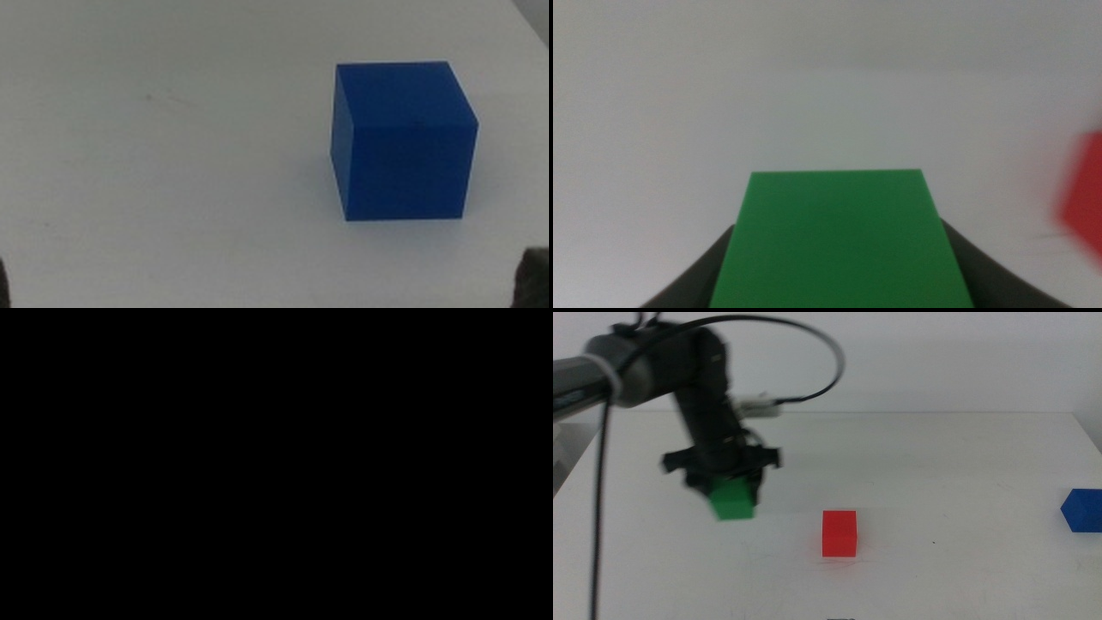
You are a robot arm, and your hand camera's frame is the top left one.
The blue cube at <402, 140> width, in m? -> 0.063
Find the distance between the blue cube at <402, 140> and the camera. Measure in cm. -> 34.2
